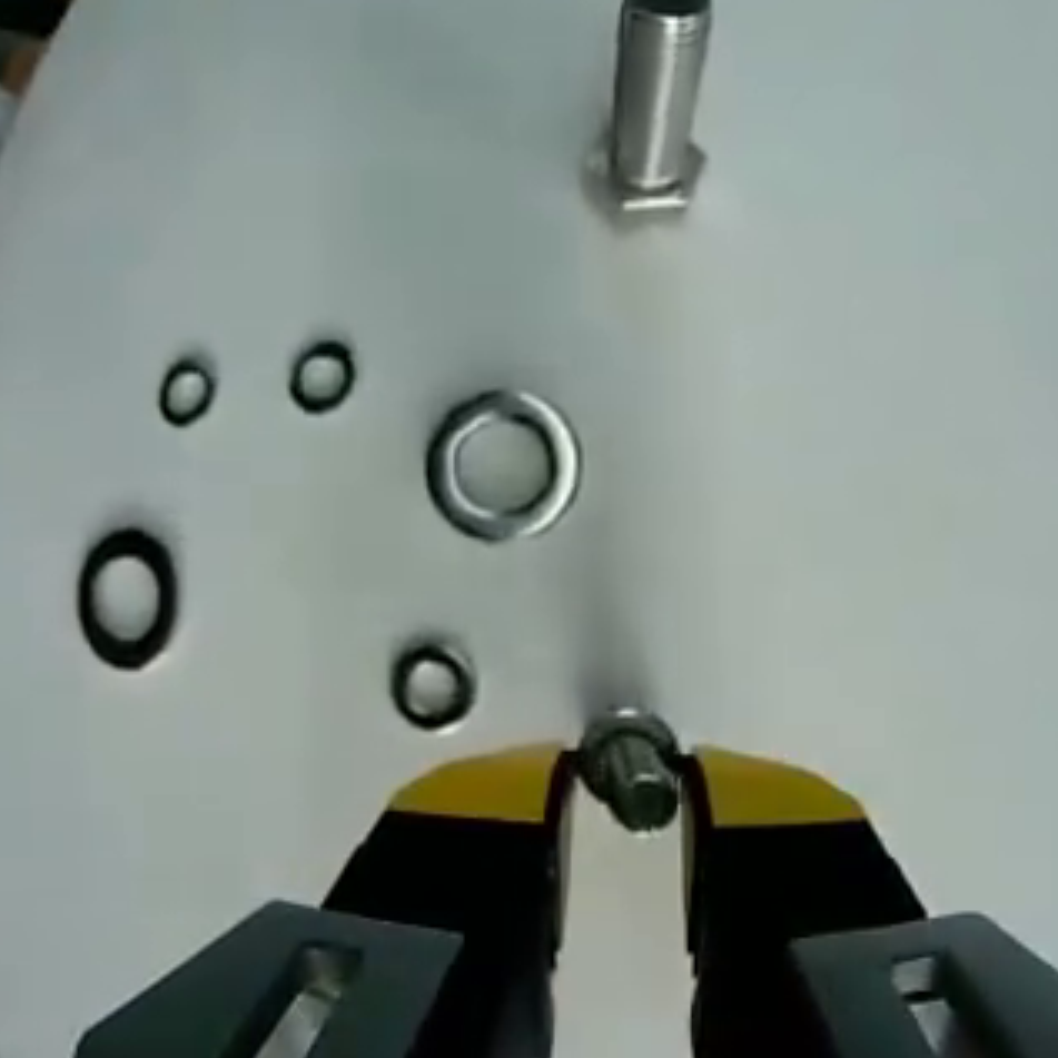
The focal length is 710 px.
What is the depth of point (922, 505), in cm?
15.8
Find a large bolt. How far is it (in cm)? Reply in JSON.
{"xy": [662, 91], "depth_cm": 14.1}
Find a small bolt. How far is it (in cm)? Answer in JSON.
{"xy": [635, 769], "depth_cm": 11.4}
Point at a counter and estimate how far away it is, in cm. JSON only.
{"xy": [1002, 298], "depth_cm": 17.7}
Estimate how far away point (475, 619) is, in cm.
14.9
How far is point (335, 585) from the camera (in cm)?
15.1
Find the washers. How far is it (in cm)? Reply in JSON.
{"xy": [498, 462], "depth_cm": 16.0}
